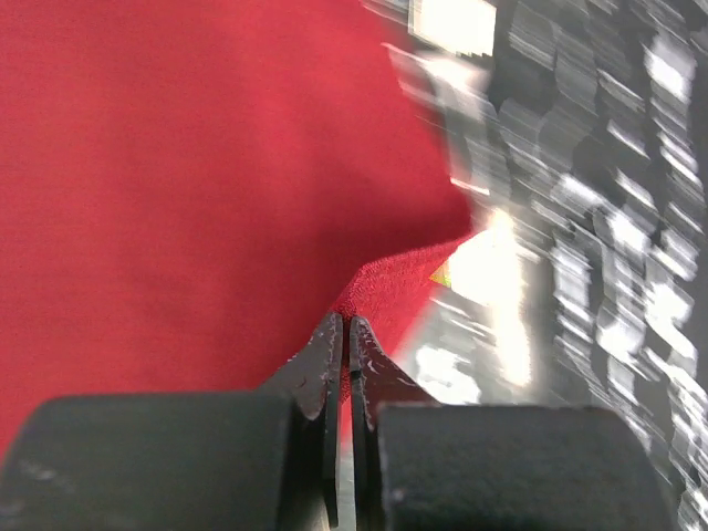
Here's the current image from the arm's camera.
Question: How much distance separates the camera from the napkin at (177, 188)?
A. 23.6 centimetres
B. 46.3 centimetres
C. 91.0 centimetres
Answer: A.

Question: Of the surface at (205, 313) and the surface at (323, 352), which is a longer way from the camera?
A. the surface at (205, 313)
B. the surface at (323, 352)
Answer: A.

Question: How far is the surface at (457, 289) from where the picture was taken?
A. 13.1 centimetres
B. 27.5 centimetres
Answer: B.

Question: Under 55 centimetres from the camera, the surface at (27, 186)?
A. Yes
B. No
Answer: A.

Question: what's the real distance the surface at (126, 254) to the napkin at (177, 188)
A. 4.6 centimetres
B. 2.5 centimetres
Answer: A.

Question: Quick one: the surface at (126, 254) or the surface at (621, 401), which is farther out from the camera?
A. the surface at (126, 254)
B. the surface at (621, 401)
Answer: B.

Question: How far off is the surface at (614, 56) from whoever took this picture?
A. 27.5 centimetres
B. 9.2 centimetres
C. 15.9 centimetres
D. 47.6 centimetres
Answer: A.

